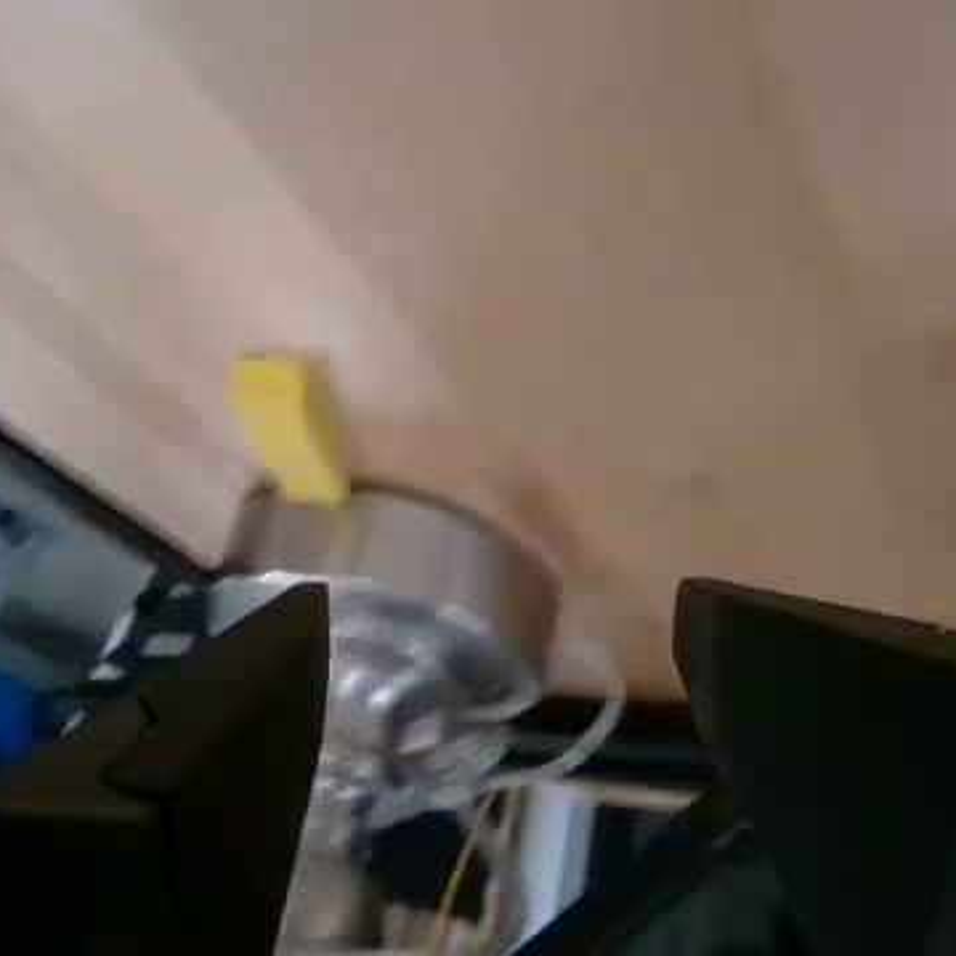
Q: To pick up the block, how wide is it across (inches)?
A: 1.1 in
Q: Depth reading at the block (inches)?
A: 9.4 in
